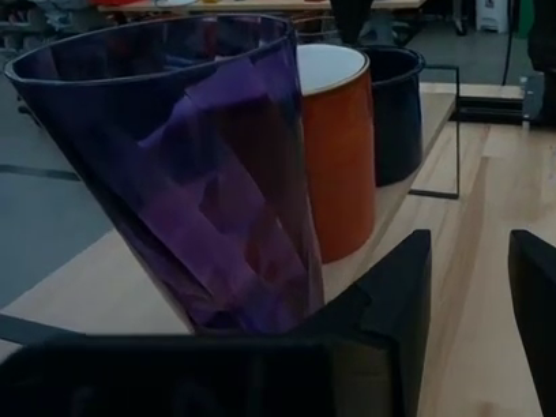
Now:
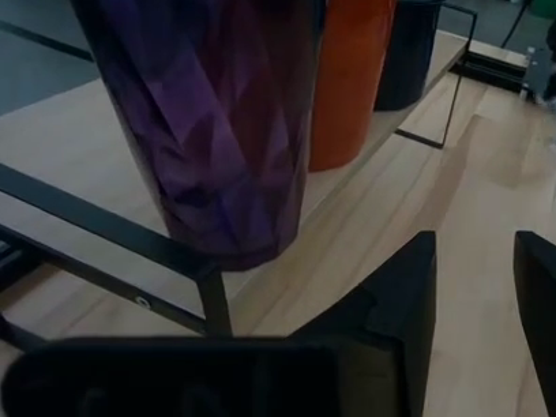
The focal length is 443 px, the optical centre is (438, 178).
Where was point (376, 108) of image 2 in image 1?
[379, 184]
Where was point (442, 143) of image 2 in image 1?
[457, 193]
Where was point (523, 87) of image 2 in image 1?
[525, 119]
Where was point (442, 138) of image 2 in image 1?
[455, 188]
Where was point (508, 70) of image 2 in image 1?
[506, 105]
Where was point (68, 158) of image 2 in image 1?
[111, 301]
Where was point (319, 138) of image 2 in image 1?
[329, 229]
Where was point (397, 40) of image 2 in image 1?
[383, 118]
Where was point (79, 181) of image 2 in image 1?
[123, 321]
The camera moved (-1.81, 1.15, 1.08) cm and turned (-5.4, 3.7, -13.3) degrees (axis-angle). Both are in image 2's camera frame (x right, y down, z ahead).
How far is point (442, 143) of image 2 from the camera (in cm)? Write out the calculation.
Same point in image 1: (457, 193)
Lens distortion: small
Corrected for the turn = (457, 193) rotated by (5.4, -3.7, 13.3) degrees = (429, 152)
Disparity in x = 429 − 442 = -13 px
Pixels from centre = 429 − 438 = -9 px
Depth = (focal length × move right − pixels from centre × move ahead) ÷ disparity = (443 × (-1.81) − (-9) × 1.08) ÷ (-13) = (-801.83 − (-9.72)) ÷ (-13) = -792.11 ÷ (-13) = 60.9 cm
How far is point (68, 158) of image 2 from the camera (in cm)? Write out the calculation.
Same point in image 1: (111, 301)
Lens distortion: small
Corrected for the turn = (111, 301) rotated by (5.4, -3.7, 13.3) degrees = (54, 179)
Disparity in y = 179 − 158 = 21 px
Pixels from centre = 179 − 178 = 1 px
Depth = (focal length × move down − pixels from centre × move ahead) ÷ disparity = (443 × 1.15 − 1 × 1.08) ÷ 21 = (509.45 − 1.08) ÷ 21 = 508.37 ÷ 21 = 24.2 cm
